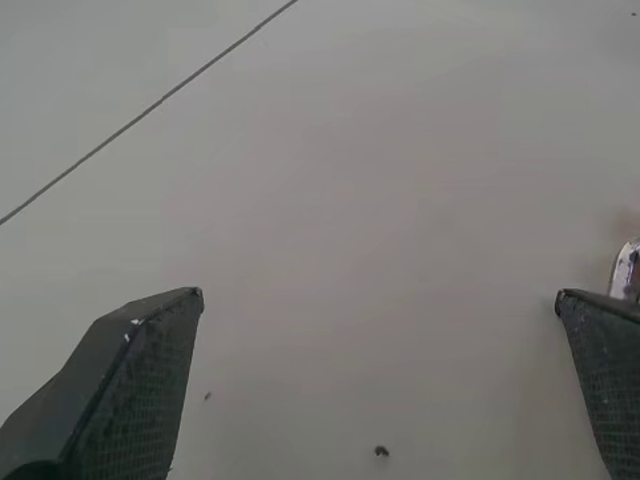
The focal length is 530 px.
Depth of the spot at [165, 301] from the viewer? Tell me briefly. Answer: Approximately 8.6 cm.
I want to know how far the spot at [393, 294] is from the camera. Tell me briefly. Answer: Maybe 10.7 cm.
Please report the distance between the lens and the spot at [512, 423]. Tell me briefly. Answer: The camera is 9.1 cm from the spot at [512, 423].
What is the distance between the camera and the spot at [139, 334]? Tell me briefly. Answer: Around 7.2 cm.
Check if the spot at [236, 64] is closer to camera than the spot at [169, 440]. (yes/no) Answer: No.
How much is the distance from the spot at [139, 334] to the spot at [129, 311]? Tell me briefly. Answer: About 0.8 cm.
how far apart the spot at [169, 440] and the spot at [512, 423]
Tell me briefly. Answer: approx 5.8 cm
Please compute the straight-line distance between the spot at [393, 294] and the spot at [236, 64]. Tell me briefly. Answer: Straight line: 8.8 cm.
